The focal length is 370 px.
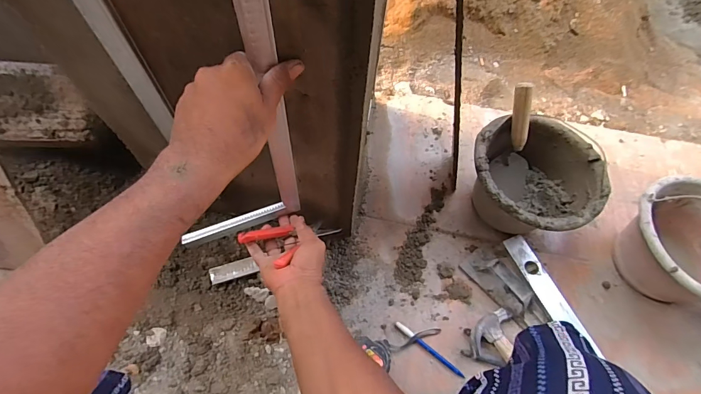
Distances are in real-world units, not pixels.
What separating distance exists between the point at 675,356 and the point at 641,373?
8.2 cm

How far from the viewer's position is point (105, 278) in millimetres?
237

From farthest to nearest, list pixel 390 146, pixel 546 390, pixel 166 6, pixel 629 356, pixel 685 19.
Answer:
pixel 685 19
pixel 390 146
pixel 629 356
pixel 166 6
pixel 546 390

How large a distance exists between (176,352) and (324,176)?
380mm

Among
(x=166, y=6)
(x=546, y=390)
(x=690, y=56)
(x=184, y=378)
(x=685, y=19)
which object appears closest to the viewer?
(x=546, y=390)

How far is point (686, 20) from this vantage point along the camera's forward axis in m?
1.617

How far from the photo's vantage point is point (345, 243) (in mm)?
771

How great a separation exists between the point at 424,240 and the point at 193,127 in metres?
0.581

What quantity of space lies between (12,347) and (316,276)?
14.43 inches

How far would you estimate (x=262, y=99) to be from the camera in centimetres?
34.4

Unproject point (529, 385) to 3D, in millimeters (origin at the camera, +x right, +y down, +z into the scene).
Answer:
(153, 162, 320)

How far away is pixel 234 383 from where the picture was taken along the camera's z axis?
619 millimetres

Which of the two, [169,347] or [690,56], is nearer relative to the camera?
[169,347]

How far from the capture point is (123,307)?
0.249 m

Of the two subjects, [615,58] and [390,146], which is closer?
[390,146]

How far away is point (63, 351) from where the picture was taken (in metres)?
0.211

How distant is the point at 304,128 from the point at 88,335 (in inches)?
12.89

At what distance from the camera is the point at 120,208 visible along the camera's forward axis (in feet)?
0.855

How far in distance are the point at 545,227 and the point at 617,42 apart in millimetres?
855

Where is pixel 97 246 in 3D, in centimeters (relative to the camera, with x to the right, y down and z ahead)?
(-16.3, 3.2, 24.2)

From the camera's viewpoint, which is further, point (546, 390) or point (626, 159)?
point (626, 159)

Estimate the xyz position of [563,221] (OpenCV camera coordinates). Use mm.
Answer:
(379, 44, 665)

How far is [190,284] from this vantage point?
68.4 cm
